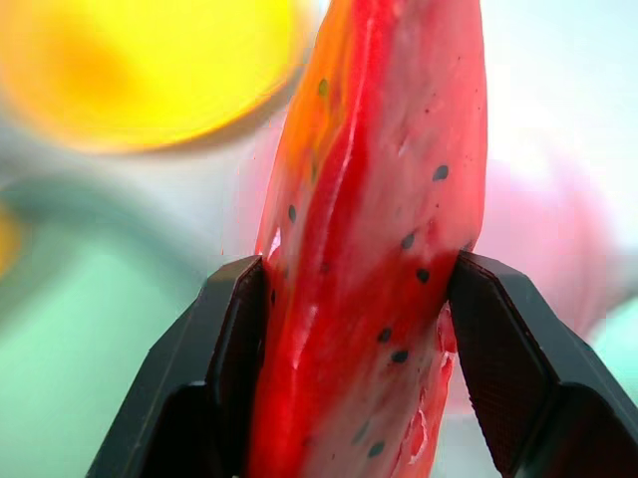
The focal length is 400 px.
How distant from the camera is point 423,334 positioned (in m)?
0.08

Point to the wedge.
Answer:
[385, 198]

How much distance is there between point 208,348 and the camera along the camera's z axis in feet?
0.20

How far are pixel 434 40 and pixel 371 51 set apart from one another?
0.047 ft

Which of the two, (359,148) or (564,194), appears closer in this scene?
(359,148)

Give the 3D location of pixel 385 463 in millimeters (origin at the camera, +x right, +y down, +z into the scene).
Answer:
(17, 53, 92)

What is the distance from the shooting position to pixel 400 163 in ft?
0.22

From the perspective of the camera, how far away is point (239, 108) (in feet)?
0.76

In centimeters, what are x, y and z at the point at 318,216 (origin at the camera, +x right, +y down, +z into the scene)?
(0.1, -0.4, 6.4)

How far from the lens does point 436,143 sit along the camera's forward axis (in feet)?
0.24

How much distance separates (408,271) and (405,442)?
4.9 cm

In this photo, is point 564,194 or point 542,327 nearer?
point 542,327

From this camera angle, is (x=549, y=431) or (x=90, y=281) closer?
(x=549, y=431)

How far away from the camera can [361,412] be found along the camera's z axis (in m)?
0.07

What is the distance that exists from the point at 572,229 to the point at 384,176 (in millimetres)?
194

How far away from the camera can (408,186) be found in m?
0.07

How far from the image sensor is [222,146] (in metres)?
0.23

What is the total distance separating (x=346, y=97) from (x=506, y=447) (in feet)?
0.22
